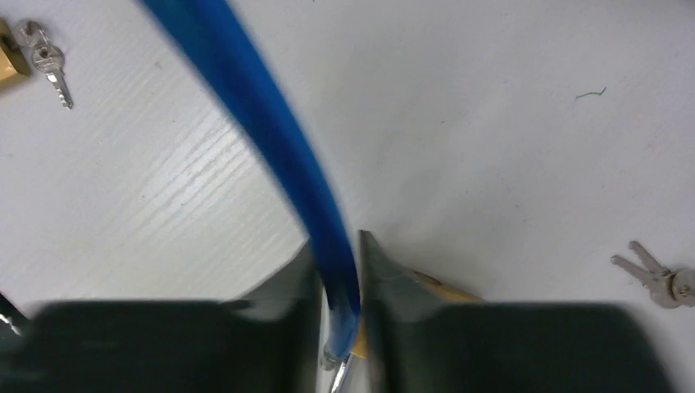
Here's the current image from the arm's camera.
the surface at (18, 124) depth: 18.9 cm
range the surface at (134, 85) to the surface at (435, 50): 16.2 cm
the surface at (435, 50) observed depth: 18.8 cm
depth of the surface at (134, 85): 18.9 cm
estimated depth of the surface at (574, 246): 19.2 cm
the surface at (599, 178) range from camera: 19.1 cm
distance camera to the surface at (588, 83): 18.9 cm
